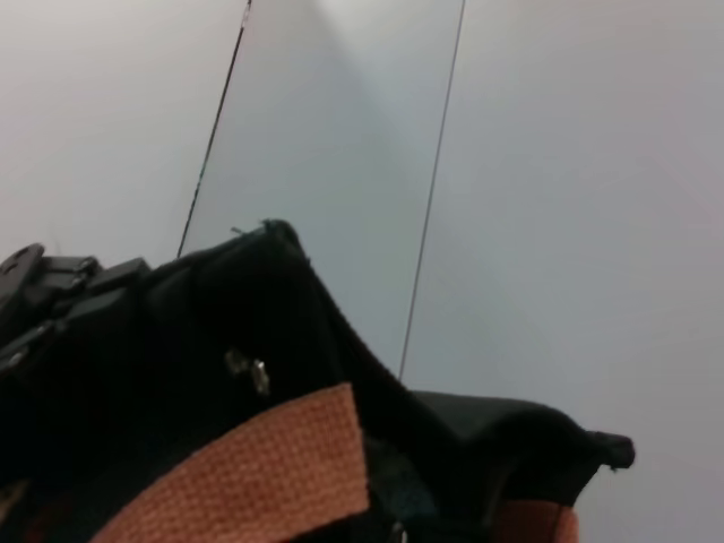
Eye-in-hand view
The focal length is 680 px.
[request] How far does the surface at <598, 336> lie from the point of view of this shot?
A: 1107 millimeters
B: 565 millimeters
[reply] B
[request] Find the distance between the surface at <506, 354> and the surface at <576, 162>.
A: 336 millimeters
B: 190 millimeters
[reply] B
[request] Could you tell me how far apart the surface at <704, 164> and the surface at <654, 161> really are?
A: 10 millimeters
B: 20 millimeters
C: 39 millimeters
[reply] C
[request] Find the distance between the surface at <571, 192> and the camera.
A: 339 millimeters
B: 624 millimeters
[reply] B
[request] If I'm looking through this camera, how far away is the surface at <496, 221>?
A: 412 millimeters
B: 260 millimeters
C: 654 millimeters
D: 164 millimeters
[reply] C
